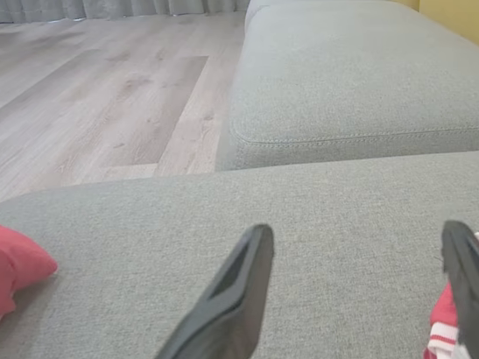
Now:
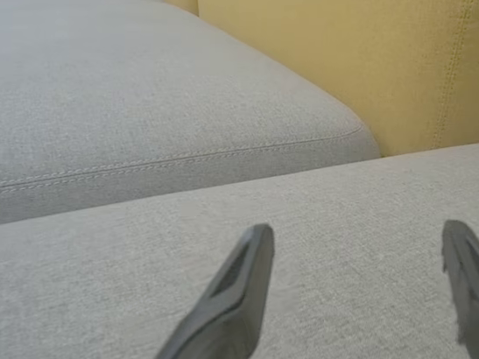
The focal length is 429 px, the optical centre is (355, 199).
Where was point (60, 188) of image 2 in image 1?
[355, 145]
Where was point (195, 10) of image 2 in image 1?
[417, 7]
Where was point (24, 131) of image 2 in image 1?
[332, 106]
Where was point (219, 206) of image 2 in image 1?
[477, 162]
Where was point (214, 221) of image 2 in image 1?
[476, 170]
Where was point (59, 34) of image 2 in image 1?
[332, 34]
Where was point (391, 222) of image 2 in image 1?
out of view
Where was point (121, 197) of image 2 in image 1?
[390, 155]
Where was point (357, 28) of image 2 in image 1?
out of view
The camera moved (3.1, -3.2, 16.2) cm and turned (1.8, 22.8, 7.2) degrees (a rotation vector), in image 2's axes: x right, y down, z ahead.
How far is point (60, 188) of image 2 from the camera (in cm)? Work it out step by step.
Match in image 1: (355, 145)
Lens distortion: too large to triangulate
Estimated depth ≈ 38.1 cm
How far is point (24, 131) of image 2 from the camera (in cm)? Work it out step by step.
Match in image 1: (332, 106)
Lens distortion: too large to triangulate
Estimated depth ≈ 40.3 cm
